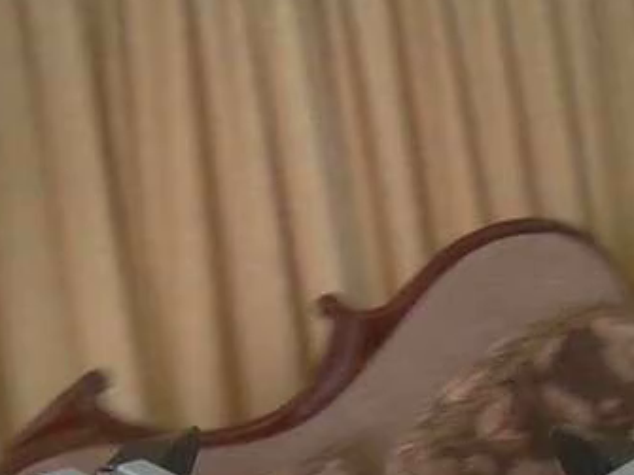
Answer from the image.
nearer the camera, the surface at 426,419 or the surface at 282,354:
the surface at 426,419
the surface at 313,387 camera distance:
5.8 feet
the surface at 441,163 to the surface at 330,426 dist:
3.6 feet
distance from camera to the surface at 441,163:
8.1 feet
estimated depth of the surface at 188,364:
7.3 feet
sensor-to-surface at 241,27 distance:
7.6 feet
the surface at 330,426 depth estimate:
5.6 feet
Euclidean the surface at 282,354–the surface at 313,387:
1.7 feet
